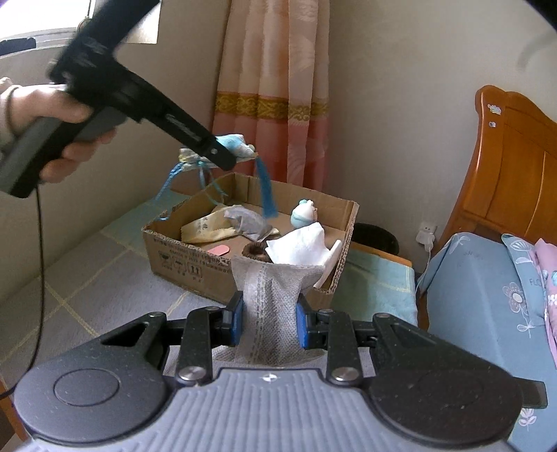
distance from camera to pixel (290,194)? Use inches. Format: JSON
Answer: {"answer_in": 19.0}
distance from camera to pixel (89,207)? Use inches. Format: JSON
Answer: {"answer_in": 16.3}
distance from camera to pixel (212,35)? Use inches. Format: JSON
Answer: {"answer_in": 22.0}
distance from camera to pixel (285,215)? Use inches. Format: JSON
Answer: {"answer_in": 19.8}
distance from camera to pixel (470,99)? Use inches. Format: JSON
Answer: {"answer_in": 27.4}
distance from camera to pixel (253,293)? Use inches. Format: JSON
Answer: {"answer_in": 5.1}
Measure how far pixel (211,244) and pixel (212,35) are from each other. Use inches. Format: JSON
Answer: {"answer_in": 24.3}
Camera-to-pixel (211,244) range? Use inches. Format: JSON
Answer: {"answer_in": 15.7}
